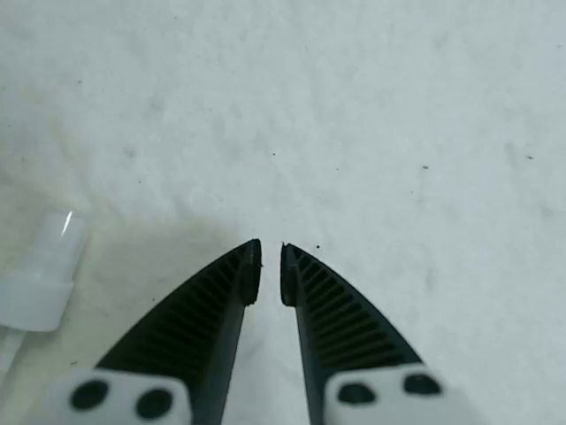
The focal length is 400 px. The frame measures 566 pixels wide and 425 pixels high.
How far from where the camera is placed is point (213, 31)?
15.9cm

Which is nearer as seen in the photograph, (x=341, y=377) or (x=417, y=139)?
(x=341, y=377)

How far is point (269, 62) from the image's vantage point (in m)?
0.16

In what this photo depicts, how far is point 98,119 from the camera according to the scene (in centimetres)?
15.4

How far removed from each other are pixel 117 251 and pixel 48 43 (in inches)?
3.35

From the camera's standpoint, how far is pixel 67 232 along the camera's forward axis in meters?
0.15

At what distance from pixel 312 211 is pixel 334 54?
0.06 metres

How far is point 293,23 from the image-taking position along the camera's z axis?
0.527 feet

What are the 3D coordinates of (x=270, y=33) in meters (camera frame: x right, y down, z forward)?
(-0.009, -0.072, 0.160)

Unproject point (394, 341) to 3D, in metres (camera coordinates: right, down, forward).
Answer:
(0.024, 0.030, 0.093)

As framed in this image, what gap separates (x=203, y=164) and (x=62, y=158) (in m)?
0.05

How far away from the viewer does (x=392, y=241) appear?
158 millimetres

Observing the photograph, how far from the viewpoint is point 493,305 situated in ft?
0.52

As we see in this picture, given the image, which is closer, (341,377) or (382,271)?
(341,377)

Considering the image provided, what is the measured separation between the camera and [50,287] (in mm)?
148

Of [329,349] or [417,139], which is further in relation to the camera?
[417,139]

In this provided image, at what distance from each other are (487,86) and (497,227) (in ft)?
0.19

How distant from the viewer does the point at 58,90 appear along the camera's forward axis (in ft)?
0.50

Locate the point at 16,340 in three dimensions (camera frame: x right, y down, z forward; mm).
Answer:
(-101, 47, 146)

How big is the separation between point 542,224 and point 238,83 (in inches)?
5.33

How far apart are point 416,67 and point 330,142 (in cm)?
4.8
